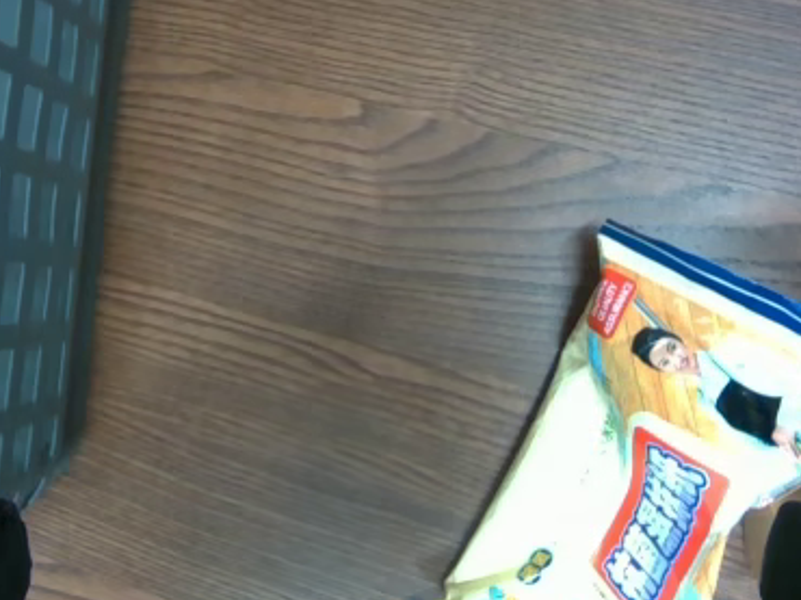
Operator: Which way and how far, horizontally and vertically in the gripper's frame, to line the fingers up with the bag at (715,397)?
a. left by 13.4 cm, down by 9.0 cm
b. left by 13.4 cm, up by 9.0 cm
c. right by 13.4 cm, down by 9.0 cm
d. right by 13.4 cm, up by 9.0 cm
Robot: c
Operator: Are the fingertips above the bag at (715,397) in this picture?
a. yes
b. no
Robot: b
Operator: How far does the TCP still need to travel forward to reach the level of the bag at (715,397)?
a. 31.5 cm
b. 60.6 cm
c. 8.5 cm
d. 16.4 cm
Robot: d
